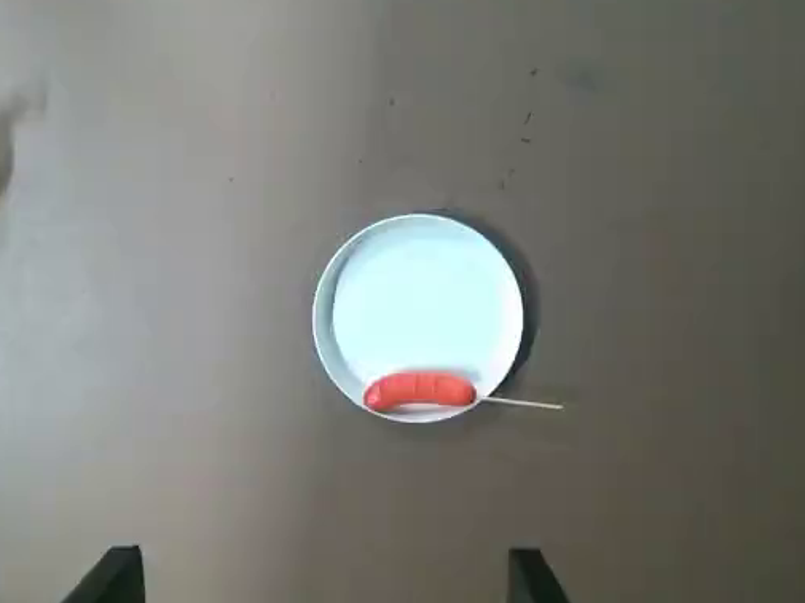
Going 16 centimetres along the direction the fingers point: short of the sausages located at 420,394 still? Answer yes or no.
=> yes
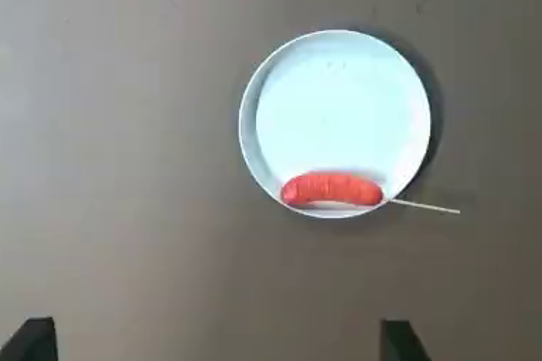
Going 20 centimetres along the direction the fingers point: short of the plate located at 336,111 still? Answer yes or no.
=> yes
